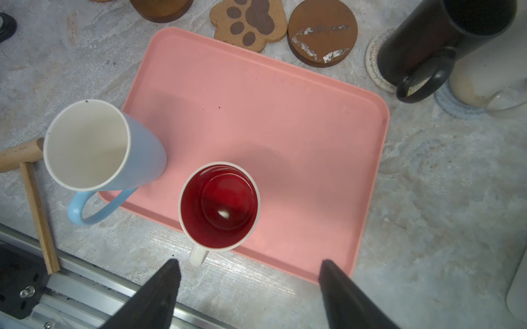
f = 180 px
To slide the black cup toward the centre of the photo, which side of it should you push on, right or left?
right
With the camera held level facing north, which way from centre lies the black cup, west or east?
east
